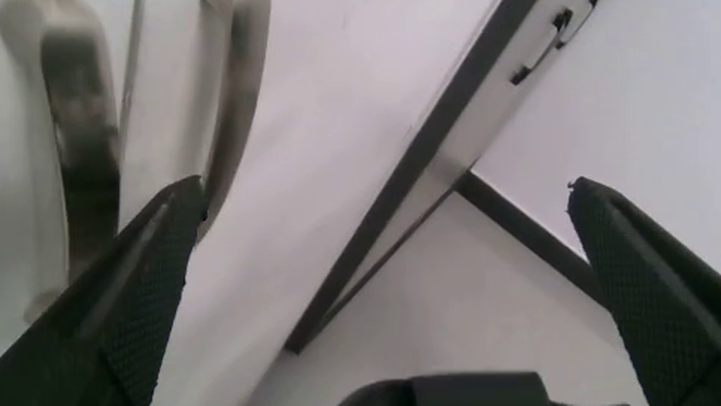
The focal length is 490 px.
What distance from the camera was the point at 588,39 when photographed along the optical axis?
1034mm

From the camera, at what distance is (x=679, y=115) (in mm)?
1019

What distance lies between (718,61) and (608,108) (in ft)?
0.690

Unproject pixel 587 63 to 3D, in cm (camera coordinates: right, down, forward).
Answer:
(48.7, -30.1, 105.7)

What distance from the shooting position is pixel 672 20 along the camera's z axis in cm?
95.8

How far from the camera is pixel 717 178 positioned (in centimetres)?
102.1

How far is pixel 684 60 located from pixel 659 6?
0.118 meters

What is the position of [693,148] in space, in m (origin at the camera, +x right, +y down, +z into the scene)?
(0.698, -0.114, 1.028)

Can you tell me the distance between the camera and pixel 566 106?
111.1cm

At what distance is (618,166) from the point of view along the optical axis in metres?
1.124

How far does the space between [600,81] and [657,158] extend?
0.696 feet

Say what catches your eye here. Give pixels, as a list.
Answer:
- handles [233, 70]

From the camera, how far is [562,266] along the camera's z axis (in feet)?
4.188

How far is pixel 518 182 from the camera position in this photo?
1.267m

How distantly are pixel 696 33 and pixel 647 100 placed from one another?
151 mm
